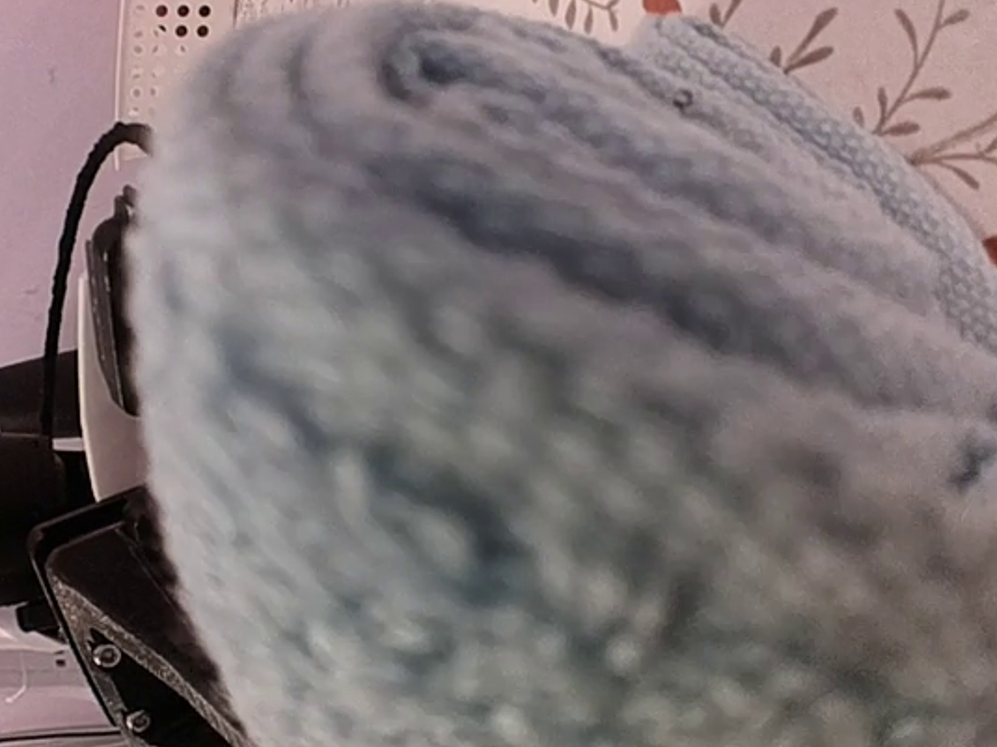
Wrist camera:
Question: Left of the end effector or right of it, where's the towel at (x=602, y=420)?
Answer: Right, judging by the image.

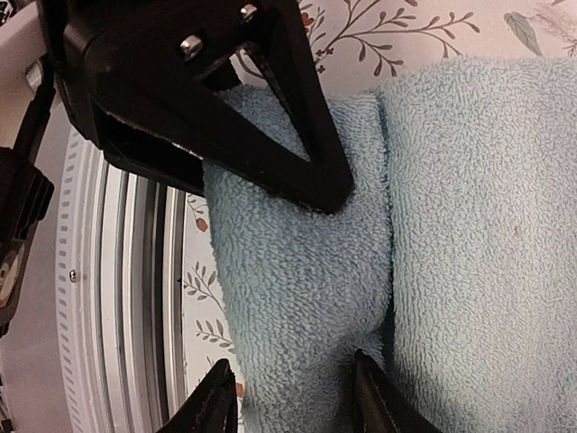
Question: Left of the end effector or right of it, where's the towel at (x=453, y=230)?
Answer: Right, judging by the image.

